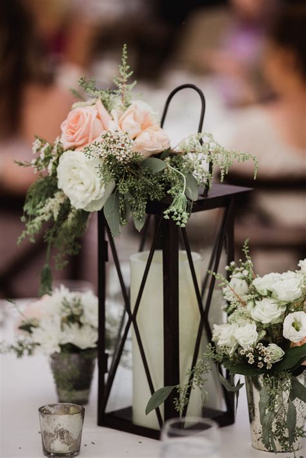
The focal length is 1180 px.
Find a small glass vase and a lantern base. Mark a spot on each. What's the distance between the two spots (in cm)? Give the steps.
Small glass vase: at (73, 375), depth: about 172.4 cm
Lantern base: at (130, 428), depth: about 161.8 cm
Offset across the image: about 10.4 cm
Depth offset = 172.4 - 161.8 = 10.6 cm
Straight-line distance = sqrt(offset across the image^2 + depth offset^2) = sqrt(10.4^2 + 10.6^2) = 14.8 cm
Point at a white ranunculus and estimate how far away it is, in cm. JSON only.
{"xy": [82, 181], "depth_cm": 154.0}
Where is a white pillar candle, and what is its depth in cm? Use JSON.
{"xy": [155, 332], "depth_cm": 160.1}
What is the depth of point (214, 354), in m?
1.59
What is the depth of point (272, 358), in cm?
149.2
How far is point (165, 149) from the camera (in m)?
1.56
